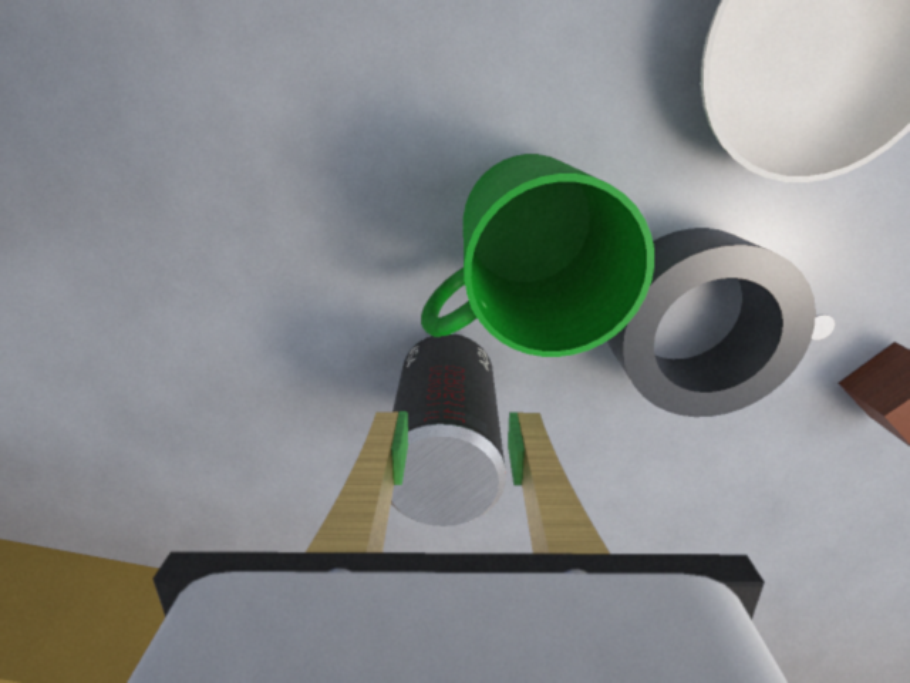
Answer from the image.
From the end effector fingertips to the can it is 12.2 cm.
The distance separating the bowl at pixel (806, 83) from the fingertips is 30.5 cm.
The approach-axis offset between the TCP and the coin is 21.8 cm.
Distance from the claw tips to the roll of tape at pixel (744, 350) is estimated at 28.1 cm.
The lateral shift required before the jaws line up with the coin is 25.3 cm to the right.
